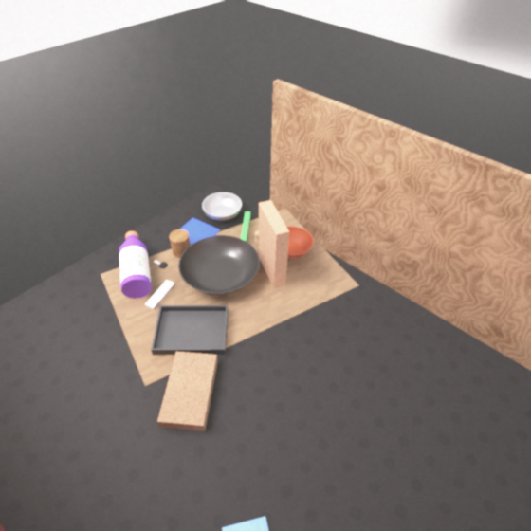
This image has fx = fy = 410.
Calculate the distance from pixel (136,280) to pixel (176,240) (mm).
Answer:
144
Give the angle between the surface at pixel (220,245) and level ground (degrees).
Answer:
46
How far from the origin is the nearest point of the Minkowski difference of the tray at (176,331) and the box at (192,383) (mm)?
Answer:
7
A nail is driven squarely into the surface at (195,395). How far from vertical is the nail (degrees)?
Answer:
0
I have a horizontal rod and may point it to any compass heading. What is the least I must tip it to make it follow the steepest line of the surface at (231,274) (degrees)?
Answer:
0
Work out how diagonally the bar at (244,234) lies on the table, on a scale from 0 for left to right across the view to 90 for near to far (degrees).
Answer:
86
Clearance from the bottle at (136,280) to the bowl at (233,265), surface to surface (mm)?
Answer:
64
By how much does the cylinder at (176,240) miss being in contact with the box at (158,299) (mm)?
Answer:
79
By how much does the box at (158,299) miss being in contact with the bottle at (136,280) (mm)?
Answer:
10
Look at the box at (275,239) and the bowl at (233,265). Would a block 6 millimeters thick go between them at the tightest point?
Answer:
yep
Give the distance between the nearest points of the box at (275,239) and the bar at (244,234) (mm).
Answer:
52
